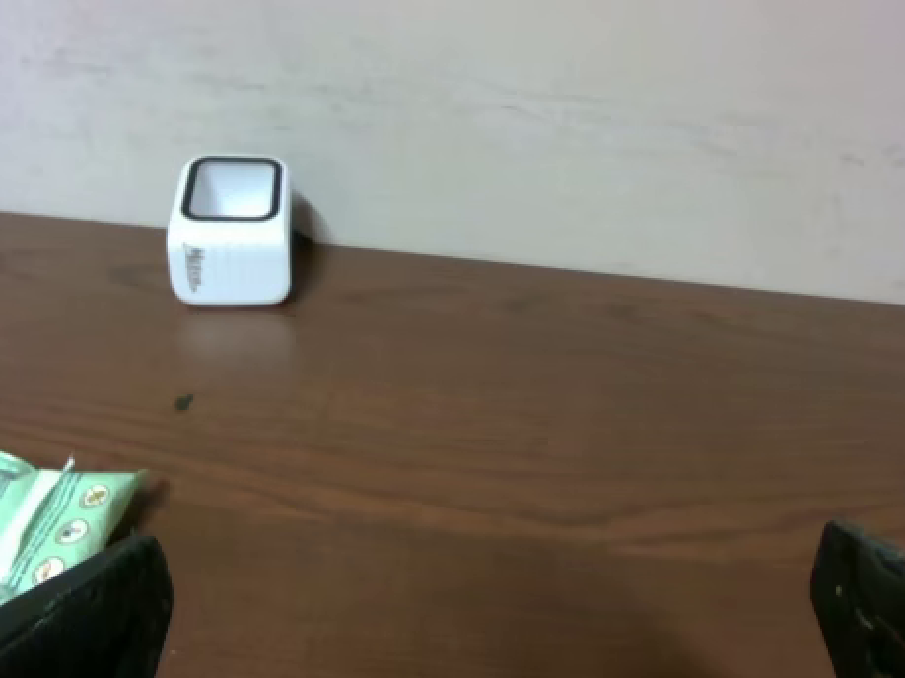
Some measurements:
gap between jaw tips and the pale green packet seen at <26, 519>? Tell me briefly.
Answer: Looks like 0.260 m.
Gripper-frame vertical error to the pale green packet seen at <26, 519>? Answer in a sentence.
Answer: Go 0.104 m down.
